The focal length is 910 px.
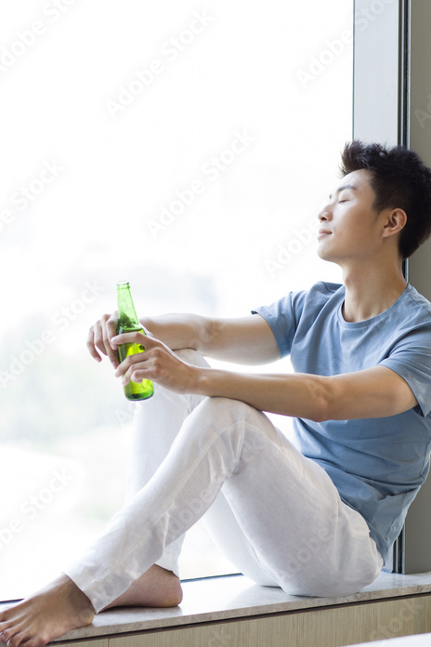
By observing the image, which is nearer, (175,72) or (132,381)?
(132,381)

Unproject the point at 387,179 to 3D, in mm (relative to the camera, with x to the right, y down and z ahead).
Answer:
(397, -330, 2112)

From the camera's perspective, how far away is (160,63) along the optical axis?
2.15 m

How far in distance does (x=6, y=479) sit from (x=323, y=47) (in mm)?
1349

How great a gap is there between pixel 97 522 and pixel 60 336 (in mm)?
443

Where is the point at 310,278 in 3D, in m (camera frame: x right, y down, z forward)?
(0.25, -0.12, 2.43)

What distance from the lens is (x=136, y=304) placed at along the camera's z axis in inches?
82.4

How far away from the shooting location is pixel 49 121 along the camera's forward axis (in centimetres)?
202

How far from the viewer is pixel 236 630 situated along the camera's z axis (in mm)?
1731

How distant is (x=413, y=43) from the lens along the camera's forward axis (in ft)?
7.71

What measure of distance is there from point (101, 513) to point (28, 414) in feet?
0.99

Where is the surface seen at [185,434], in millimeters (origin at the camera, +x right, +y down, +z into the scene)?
(-53, 195, 1599)

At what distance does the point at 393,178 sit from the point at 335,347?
16.3 inches

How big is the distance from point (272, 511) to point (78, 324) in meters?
0.64

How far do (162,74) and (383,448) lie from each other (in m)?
0.99

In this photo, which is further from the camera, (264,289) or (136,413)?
(264,289)

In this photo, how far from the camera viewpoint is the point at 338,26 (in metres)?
2.44

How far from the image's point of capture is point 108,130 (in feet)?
6.82

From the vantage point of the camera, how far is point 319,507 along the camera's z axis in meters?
1.72

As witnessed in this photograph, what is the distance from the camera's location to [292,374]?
1718mm
